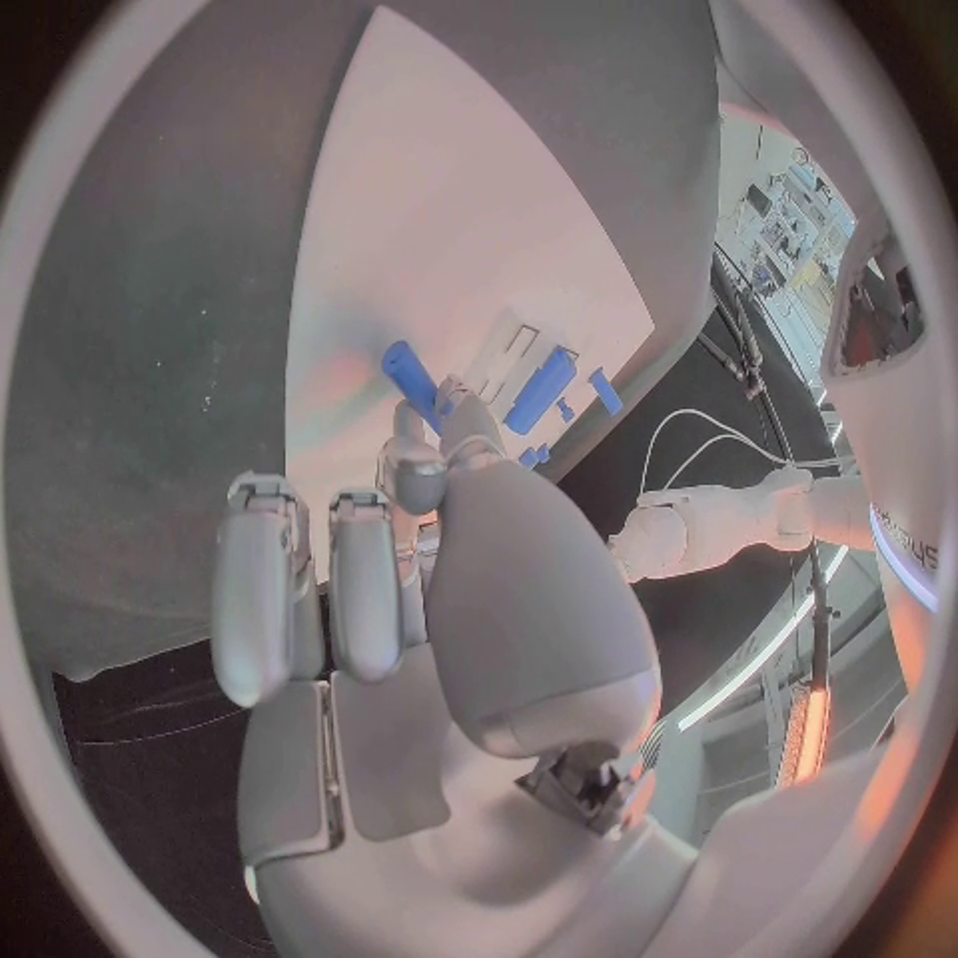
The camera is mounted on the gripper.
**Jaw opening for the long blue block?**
1.1 in.

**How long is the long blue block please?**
2.5 in.

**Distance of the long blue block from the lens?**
7.3 in.

